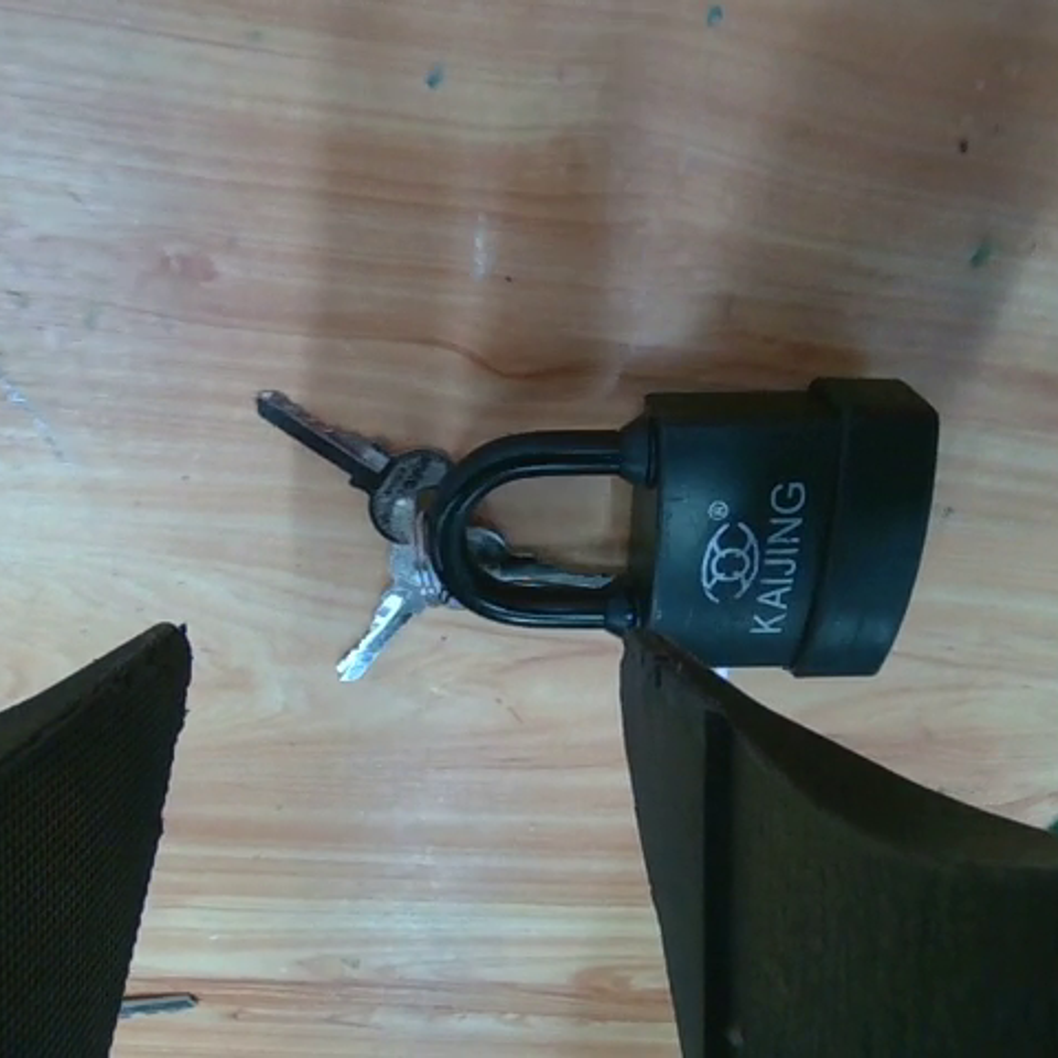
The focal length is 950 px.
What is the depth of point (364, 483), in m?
0.19
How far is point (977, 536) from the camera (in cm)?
20.2
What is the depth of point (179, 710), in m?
0.14
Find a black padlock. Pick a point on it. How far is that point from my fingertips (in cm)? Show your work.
Where the fingertips would meet: at (405, 648), depth ≈ 14.9 cm
Black padlock: at (779, 479), depth ≈ 16.6 cm
Ahead = object depth − fingertip depth = 16.6 − 14.9 = 1.7 cm
Right of the fingertips ≈ 6.5 cm
Down from the fingertips ≈ -2.7 cm
Distance = √(ahead² + right² + down²) = √(1.7² + 6.5² + (-2.7)²) = 7.2 cm
